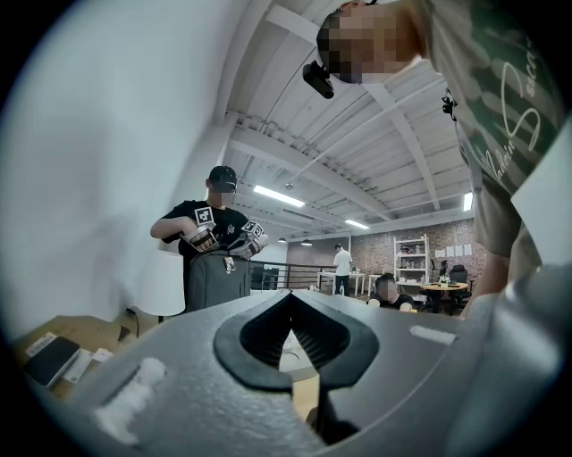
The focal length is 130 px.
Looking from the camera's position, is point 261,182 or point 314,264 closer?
point 261,182

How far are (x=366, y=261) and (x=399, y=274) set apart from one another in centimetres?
125.3

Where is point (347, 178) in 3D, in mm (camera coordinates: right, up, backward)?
(1367, 1083, -2864)

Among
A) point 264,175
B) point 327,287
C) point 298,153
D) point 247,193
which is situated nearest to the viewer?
point 298,153

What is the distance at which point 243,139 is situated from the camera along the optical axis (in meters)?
1.737

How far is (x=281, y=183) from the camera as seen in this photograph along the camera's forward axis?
338.4 centimetres

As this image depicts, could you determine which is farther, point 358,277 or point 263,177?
point 358,277

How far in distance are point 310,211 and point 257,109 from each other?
336.6cm

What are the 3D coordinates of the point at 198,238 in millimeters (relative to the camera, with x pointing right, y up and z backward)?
(-356, -51, -486)

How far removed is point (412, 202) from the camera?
3.136 m

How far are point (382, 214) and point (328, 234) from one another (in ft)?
6.731

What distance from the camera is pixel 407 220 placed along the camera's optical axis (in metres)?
3.669

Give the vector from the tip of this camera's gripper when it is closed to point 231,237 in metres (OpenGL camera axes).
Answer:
(-0.364, -0.023, -0.719)

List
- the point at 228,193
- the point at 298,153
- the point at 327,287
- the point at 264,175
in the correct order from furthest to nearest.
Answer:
the point at 327,287, the point at 264,175, the point at 298,153, the point at 228,193

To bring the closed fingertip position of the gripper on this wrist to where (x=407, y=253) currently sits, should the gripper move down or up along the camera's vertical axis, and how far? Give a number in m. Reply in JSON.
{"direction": "down", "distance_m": 0.796}

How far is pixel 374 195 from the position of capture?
3.323 meters

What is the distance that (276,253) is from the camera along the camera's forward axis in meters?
5.083

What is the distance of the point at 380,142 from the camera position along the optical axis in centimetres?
171.3

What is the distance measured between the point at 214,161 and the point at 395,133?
249.8cm

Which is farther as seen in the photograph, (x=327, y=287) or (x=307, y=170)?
(x=327, y=287)

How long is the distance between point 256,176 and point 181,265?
3.170 m

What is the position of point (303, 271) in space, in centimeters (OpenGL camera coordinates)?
(57.7, -166.6, -474.1)

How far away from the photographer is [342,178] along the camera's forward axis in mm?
2757

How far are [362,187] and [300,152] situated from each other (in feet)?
6.180

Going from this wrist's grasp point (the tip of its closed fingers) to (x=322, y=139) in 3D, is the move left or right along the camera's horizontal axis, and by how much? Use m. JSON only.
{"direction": "right", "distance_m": 0.552}

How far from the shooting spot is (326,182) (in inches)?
98.31

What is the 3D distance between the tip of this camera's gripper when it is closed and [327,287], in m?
5.070
